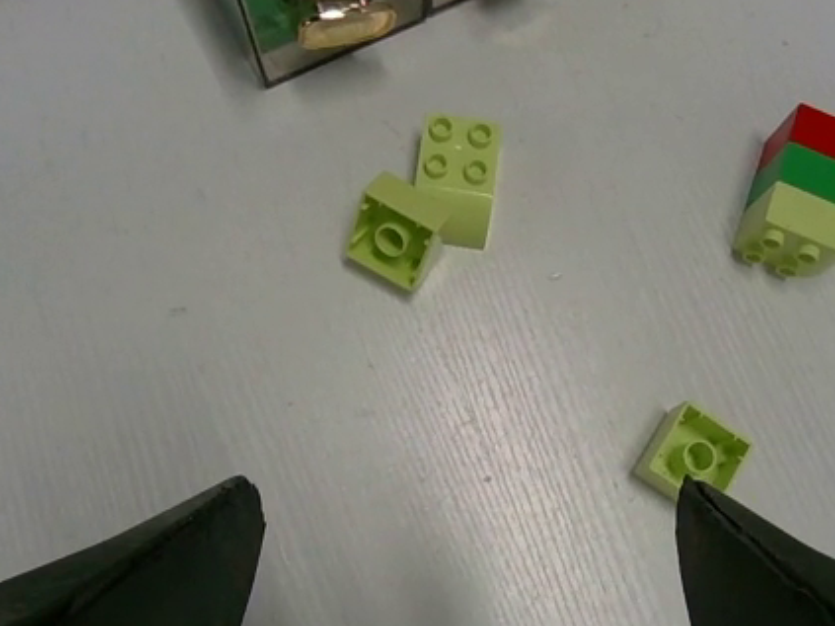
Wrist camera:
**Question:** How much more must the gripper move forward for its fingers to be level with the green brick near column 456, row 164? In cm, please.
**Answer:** 19.0 centimeters

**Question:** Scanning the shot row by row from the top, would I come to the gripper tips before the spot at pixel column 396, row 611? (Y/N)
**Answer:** Y

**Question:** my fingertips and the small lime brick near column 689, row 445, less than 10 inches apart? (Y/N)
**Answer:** Y

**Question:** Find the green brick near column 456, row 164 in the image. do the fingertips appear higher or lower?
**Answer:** lower

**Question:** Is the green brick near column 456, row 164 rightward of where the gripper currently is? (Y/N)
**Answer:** N

